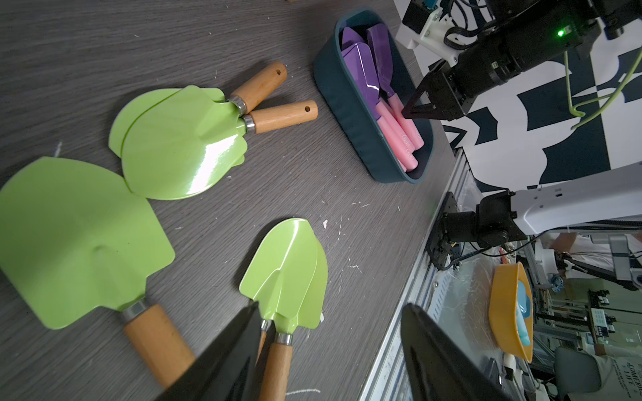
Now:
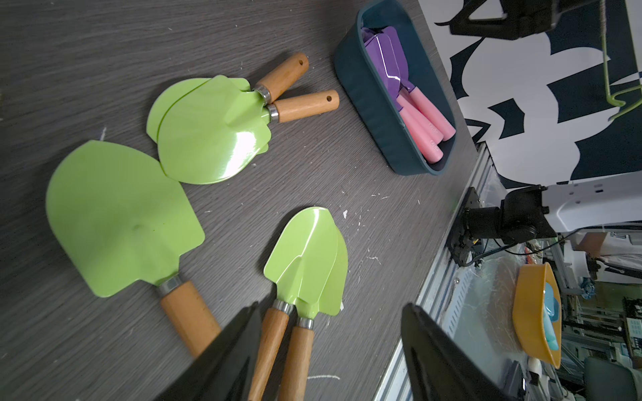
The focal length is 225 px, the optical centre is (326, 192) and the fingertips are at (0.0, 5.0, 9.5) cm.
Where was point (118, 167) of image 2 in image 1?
[74, 185]
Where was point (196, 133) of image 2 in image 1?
[165, 147]
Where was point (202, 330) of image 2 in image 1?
[171, 356]
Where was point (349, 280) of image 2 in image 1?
[330, 290]
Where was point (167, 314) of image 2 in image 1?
[132, 341]
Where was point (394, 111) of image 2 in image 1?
[372, 121]
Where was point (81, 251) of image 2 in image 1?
[30, 279]
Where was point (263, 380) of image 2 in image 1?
out of view
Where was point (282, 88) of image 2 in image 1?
[259, 99]
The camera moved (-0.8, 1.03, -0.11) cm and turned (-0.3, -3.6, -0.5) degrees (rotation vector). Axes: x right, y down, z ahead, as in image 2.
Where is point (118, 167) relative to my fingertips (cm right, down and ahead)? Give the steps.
Match in image 1: (74, 185)
Lens distortion: small
Corrected for the turn = (74, 185) rotated by (0.3, 3.6, 0.5) degrees = (104, 182)
Parallax in y = 182 - 167 = 15 px
Pixels from centre = 182 - 192 = -10 px
Depth = (focal length · move down - pixels from centre · move ahead) / parallax = (225 · 1.03 - (-10) · (-0.11)) / 15 = (231.75 - 1.1) / 15 = 230.65 / 15 = 15.4 cm
Right of the camera ≈ -14.4 cm
Down from the camera ≈ -1.6 cm
From the fingertips = (right, down, depth) - fingertips = (-14.4, -1.6, 15.4) - (0.0, 5.0, 9.5) = (-14.4, -6.6, 5.9) cm
Is that point where the fingertips would close? no
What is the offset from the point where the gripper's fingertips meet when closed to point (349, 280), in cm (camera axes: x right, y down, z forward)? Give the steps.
Match in image 1: (330, 290)
Lens distortion: small
Corrected for the turn = (330, 290) rotated by (0.3, 3.6, 0.5) degrees = (343, 289)
Parallax in y = 289 - 280 = 9 px, too small to triangulate
Estimated depth ≈ 28.3 cm
Right of the camera ≈ 3.0 cm
Down from the camera ≈ 10.3 cm
From the fingertips = (right, down, depth) - fingertips = (3.0, 10.3, 28.3) - (0.0, 5.0, 9.5) = (3.0, 5.3, 18.8) cm
Is that point where the fingertips would close? no
